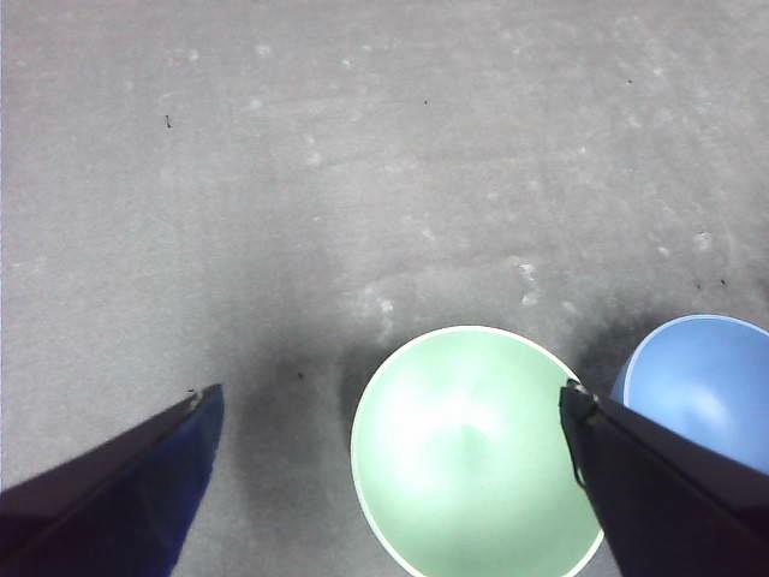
| range to the blue bowl seen at <703, 385> from gripper tips (mm) | 364 |
| claw tip to the green bowl seen at <469, 457> distance (mm) | 258 |
